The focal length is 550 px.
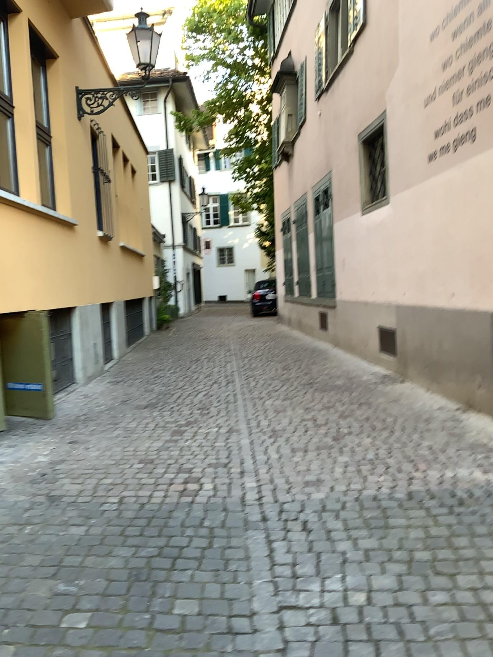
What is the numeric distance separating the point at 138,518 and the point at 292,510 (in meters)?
0.86

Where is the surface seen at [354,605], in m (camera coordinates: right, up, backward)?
(0.44, -1.14, -2.20)

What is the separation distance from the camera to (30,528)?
2.90 meters

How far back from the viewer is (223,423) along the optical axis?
4906 millimetres

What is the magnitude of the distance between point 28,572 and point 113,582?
15.9 inches

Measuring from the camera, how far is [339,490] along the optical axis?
11.1 feet

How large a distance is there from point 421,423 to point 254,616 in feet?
9.06

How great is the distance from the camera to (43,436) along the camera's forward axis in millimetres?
4555

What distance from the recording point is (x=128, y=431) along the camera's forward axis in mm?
4723

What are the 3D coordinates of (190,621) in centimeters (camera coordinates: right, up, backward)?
(-22, -117, -215)

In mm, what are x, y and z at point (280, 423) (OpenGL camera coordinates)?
(301, -894, -4809)

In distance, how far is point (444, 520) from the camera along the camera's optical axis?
287 centimetres

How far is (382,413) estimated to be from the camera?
4875mm

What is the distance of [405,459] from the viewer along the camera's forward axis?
12.4 feet

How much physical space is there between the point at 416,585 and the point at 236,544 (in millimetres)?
885

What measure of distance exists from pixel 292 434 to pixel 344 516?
1.50 m

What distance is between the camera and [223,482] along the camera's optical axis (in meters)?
3.58
